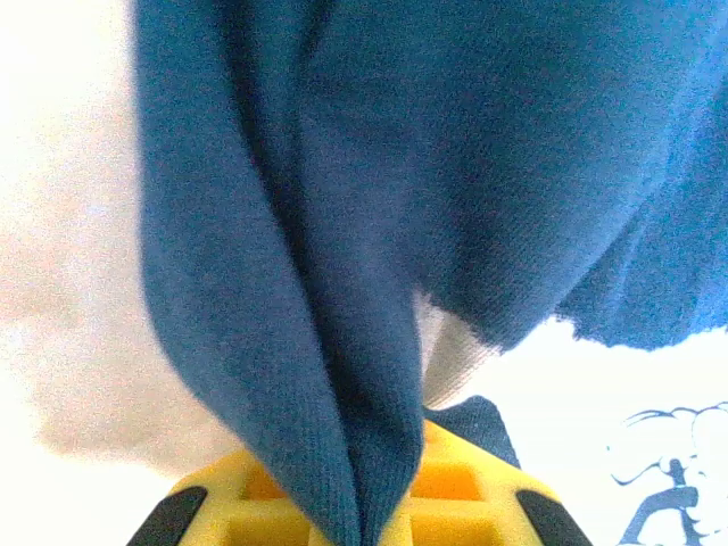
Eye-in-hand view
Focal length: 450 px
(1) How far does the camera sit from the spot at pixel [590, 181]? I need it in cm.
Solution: 8.1 centimetres
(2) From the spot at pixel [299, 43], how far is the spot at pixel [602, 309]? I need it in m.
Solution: 0.087 metres
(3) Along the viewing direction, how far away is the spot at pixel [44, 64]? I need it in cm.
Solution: 6.5 centimetres
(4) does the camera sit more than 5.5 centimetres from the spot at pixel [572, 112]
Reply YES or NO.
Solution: YES
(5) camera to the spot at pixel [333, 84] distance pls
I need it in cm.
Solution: 7.8 centimetres
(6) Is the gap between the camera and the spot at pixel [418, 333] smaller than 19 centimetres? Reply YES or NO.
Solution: YES
